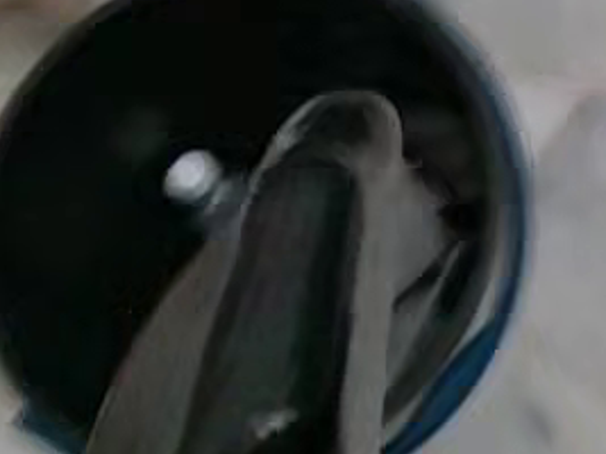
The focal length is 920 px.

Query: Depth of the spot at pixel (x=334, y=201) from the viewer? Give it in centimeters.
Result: ~7.1 centimetres
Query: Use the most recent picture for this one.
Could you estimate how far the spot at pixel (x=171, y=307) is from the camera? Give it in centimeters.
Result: ~6.9 centimetres
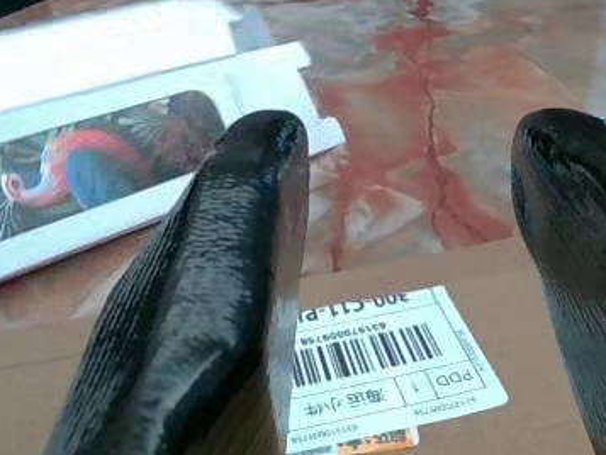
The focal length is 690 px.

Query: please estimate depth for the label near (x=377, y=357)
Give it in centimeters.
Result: ~20.9 centimetres
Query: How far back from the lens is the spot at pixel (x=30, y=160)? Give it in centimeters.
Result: ~27.5 centimetres
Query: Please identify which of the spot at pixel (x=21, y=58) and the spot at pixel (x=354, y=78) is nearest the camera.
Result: the spot at pixel (x=21, y=58)
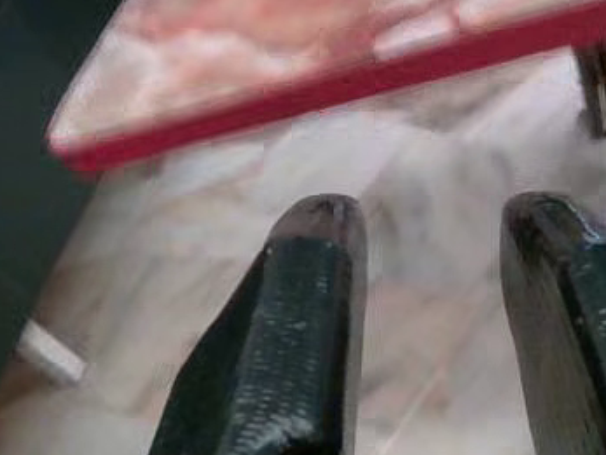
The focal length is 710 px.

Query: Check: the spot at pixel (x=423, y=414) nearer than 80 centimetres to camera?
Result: nope
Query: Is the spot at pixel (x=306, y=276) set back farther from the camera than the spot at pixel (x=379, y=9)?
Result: nope
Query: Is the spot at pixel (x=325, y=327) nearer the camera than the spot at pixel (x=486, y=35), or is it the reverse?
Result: the spot at pixel (x=325, y=327)
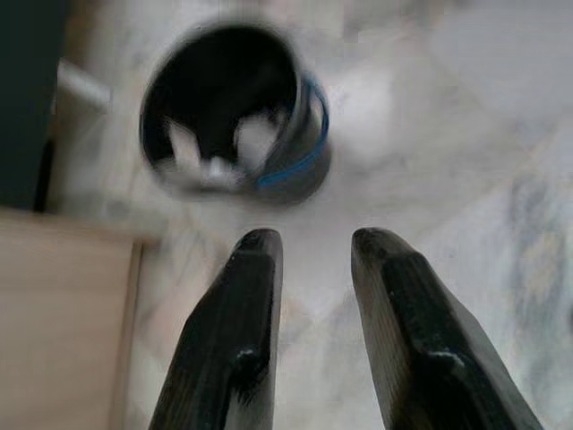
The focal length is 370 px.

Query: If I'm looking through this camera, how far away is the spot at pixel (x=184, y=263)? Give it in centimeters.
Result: ~88.6 centimetres
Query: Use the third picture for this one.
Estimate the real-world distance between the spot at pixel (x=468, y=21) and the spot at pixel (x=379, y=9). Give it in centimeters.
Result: ~4.7 centimetres
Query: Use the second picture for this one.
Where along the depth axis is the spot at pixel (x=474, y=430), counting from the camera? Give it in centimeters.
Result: ~18.5 centimetres
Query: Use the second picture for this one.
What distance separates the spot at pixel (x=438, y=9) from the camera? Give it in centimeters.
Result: ~53.2 centimetres
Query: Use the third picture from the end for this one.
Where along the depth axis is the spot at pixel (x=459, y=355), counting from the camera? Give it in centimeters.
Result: ~20.7 centimetres
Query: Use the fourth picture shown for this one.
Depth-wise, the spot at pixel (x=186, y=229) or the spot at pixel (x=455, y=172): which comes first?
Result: the spot at pixel (x=455, y=172)
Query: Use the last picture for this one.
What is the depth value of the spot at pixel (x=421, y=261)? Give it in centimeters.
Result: ~7.2 centimetres
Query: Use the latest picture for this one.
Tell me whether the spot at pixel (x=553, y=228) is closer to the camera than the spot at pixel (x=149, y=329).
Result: yep
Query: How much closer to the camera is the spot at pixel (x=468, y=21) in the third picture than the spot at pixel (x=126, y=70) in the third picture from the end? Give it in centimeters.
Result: 5.5 centimetres
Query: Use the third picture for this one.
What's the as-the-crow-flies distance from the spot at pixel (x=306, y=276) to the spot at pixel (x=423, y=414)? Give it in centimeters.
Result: ~97.0 centimetres
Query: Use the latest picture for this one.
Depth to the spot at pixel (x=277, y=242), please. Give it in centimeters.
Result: ~9.0 centimetres
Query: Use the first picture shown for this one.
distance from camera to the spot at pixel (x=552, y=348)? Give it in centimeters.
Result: ~72.7 centimetres
